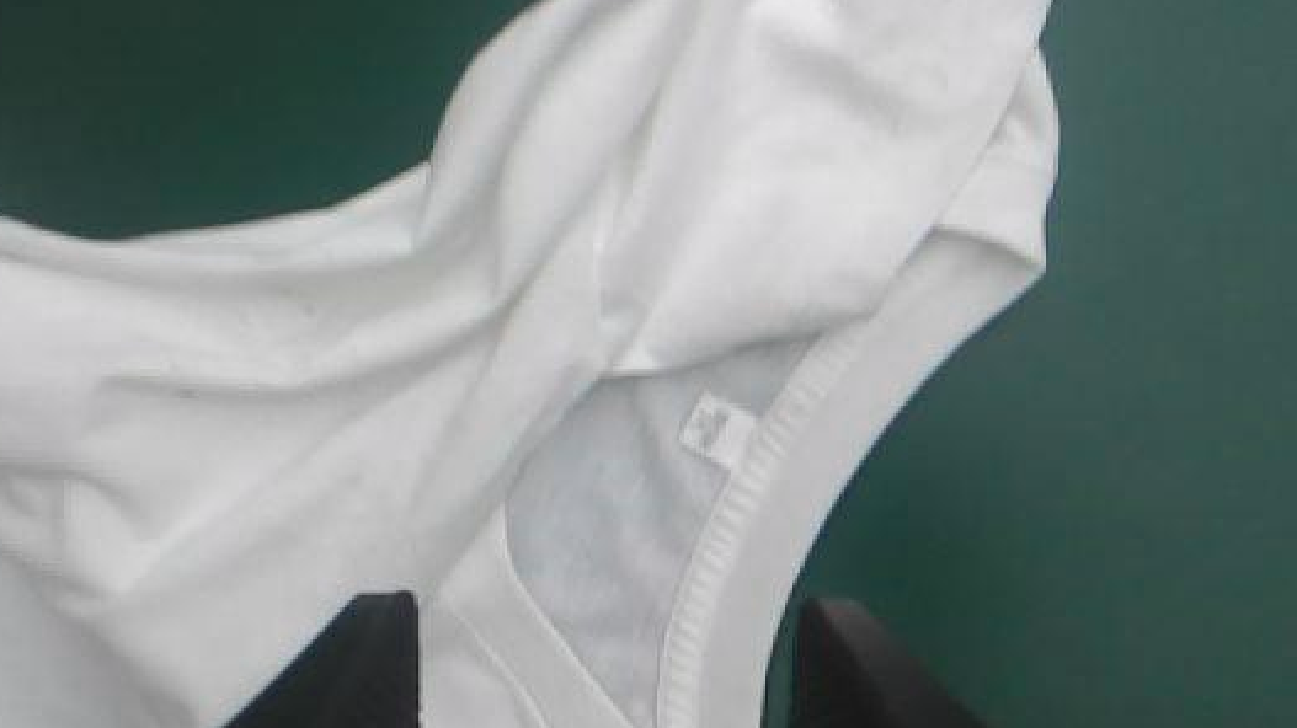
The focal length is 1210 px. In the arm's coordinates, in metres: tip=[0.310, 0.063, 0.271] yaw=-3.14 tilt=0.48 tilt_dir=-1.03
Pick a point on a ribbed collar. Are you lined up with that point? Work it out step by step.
Ribbed collar: at (754, 554)
Going straight down, the gripper lands at: (784, 532)
Gap right in the picture ~ -0.007 m
Gap up in the picture ~ -0.005 m
Picture right, in the arm's axes = (cos(yaw), sin(yaw)) = (cos(-3.14), sin(-3.14)) = (-1.000, -0.002)
Picture up, in the arm's axes = (-sin(yaw), cos(yaw)) = (0.002, -1.000)
Move = gap right * picture right + gap up * picture up = -0.007 * (-1.000, -0.002) + (-0.005) * (0.002, -1.000) = (0.007, 0.005) m
Goal = tip + move = (0.310, 0.063) + (0.007, 0.005) = (0.317, 0.068) m
Distance to move = sqrt(0.007**2 + 0.005**2) = 0.009 m
Lined up (within 0.02 m)? 0.009 < 0.02, so yes
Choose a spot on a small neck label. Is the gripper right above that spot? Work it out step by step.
Small neck label: at (717, 424)
Going straight down, the gripper lands at: (784, 532)
Gap right in the picture ~ -0.017 m
Gap up in the picture ~ 0.027 m
Picture right, in the arm's axes = (cos(yaw), sin(yaw)) = (cos(-3.14), sin(-3.14)) = (-1.000, -0.002)
Picture up, in the arm's axes = (-sin(yaw), cos(yaw)) = (0.002, -1.000)
Move = gap right * picture right + gap up * picture up = -0.017 * (-1.000, -0.002) + 0.027 * (0.002, -1.000) = (0.017, -0.027) m
Goal = tip + move = (0.310, 0.063) + (0.017, -0.027) = (0.327, 0.036) m
Distance to move = sqrt(0.017**2 + (-0.027)**2) = 0.032 m
Lined up (within 0.02 m)? 0.032 >= 0.02, so no
